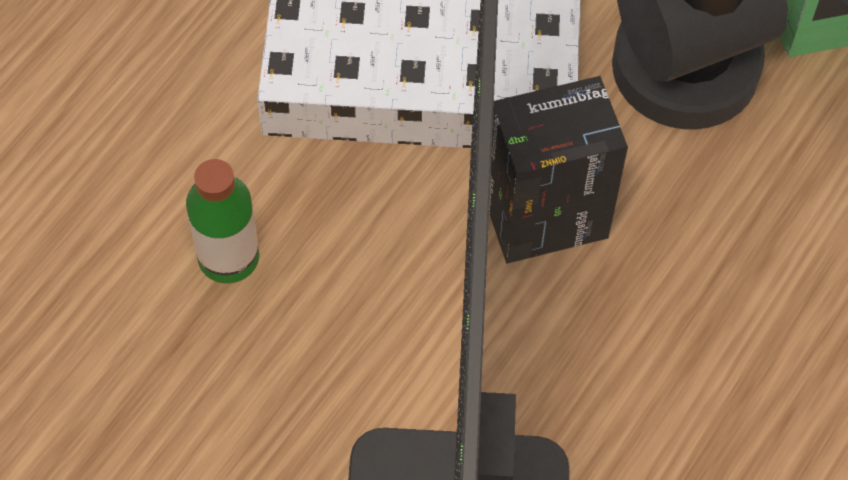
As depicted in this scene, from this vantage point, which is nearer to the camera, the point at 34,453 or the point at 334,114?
the point at 34,453

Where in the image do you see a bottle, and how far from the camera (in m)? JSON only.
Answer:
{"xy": [222, 223], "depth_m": 1.413}

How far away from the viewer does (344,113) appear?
4.996 feet

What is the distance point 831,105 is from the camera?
1584mm

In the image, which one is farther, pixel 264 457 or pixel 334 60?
pixel 334 60

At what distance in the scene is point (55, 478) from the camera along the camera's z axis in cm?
141.7

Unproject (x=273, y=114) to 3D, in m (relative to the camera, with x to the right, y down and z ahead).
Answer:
(-0.126, -0.105, 1.532)

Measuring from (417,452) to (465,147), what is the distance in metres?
0.283

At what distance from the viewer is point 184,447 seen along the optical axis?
143.0cm

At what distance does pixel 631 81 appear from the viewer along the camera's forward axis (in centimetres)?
155.4

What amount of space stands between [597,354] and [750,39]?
286mm

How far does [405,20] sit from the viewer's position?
1.552 m

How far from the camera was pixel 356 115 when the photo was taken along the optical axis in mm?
1524

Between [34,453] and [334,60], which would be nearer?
[34,453]

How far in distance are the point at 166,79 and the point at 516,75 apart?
0.306 meters

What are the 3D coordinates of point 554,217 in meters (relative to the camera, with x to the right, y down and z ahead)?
(0.104, -0.018, 1.458)

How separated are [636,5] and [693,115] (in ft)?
0.364

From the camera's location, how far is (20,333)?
1.474 meters
